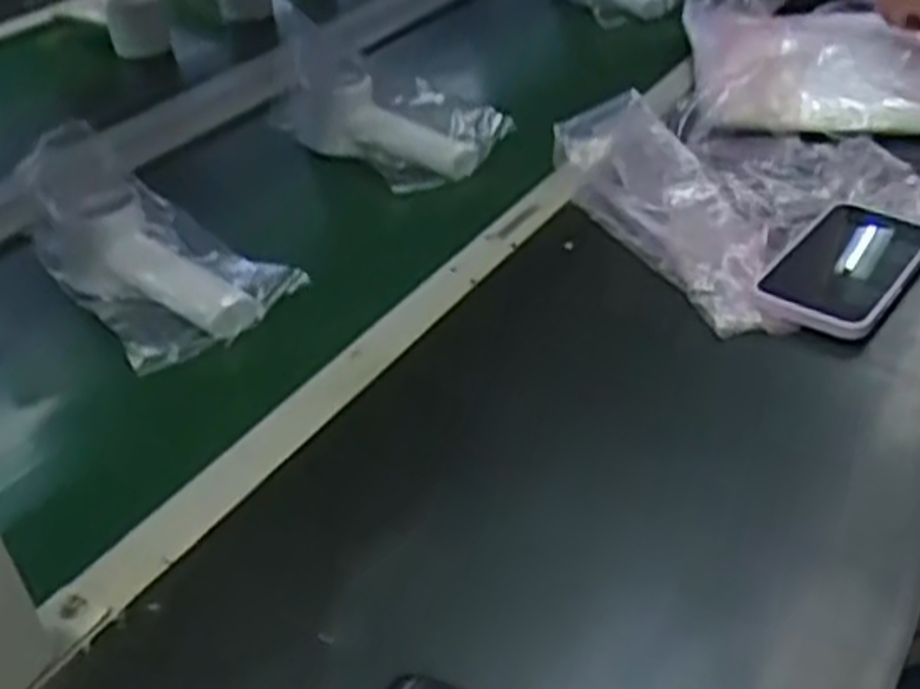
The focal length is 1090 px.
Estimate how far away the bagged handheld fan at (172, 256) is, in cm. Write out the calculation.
Endpoints: (20, 162), (257, 324)
True size: about 18.4 cm
Size in pixels = sqrt((257 - 20)^2 + (324 - 162)^2) = 287 px
Distance = focal length * true size / size in pixels = 1090 * 18.4 / 287 = 69.9 cm
